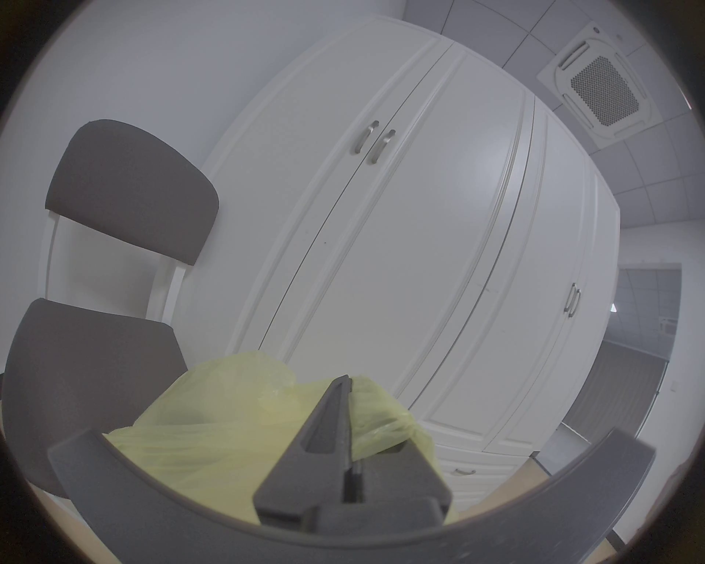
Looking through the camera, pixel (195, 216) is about 0.328 m away.
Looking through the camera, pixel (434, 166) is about 0.386 m away.
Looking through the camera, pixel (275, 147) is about 0.381 m away.
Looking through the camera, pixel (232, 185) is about 0.386 m away.
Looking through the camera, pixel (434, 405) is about 0.419 m away.
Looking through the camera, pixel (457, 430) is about 0.428 m away.
